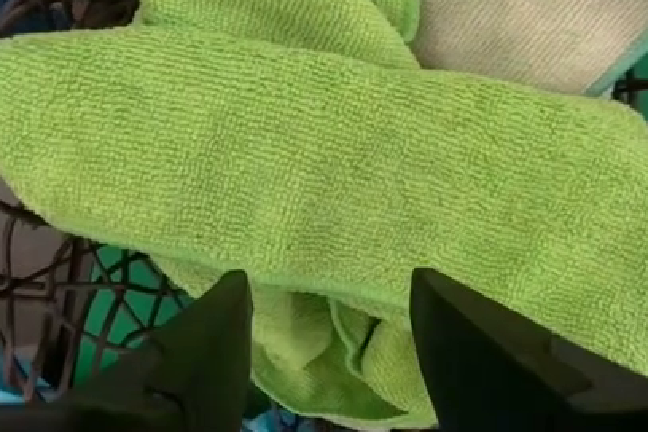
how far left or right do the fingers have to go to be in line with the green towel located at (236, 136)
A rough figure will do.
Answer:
Left 22 millimeters.
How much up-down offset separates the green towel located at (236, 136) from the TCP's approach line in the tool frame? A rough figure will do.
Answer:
Up 23 millimeters.
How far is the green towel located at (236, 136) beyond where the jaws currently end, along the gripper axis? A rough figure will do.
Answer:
54 millimeters.
